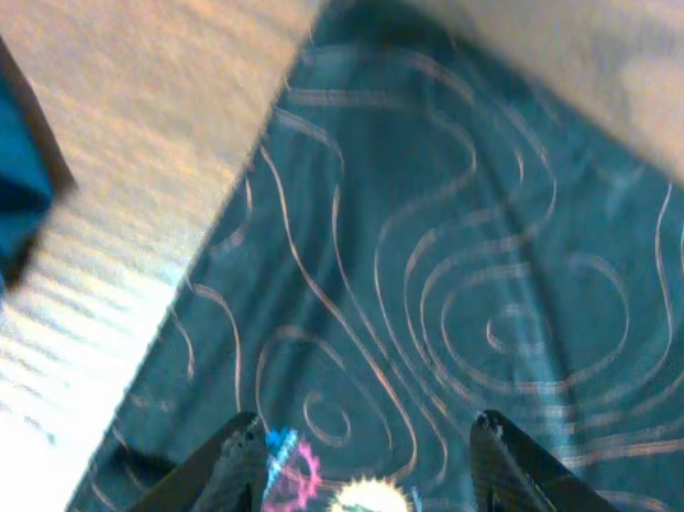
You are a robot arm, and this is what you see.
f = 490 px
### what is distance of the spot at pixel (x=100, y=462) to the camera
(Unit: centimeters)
Maybe 21.9 cm.

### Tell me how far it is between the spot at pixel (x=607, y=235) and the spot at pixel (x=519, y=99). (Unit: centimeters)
7.2 cm or so.

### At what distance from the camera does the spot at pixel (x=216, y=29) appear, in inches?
Looks like 7.8 in.

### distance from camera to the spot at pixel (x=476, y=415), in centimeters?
I'd estimate 22.1 cm.

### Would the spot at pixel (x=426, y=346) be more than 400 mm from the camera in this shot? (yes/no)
no

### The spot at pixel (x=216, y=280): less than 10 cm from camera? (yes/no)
no

